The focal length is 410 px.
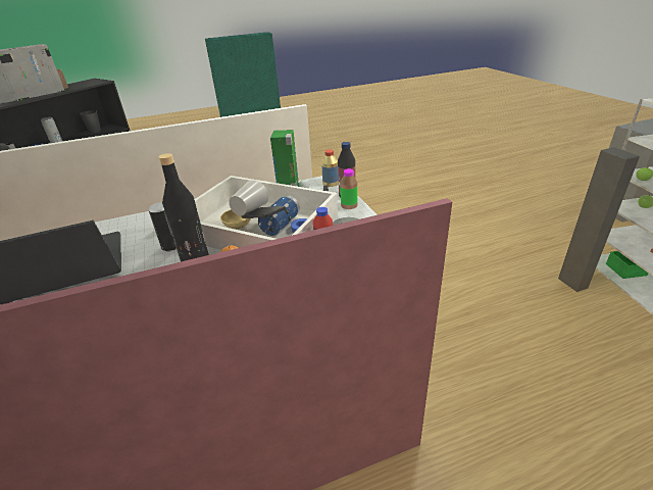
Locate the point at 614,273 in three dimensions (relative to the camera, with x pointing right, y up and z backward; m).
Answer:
(1.496, -0.146, -2.112)

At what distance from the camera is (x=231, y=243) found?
3.667 ft

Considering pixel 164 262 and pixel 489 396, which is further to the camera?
pixel 489 396

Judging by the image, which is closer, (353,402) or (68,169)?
(353,402)

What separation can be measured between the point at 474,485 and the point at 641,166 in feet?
6.835

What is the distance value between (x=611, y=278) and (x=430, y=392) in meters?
1.230

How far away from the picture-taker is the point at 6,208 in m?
1.531

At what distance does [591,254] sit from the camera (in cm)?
189.2

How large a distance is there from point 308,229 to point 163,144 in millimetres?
850

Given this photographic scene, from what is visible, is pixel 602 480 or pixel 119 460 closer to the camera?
pixel 119 460

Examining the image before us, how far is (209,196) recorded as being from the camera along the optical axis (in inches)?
51.40

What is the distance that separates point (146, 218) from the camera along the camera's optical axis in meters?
1.329

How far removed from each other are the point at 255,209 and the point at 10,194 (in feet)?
3.311

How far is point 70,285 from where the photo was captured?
1.048 m

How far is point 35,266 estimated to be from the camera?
37.58 inches

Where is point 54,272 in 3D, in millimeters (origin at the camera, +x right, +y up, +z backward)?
(-662, -66, -991)

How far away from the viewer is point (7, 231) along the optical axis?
5.156 ft
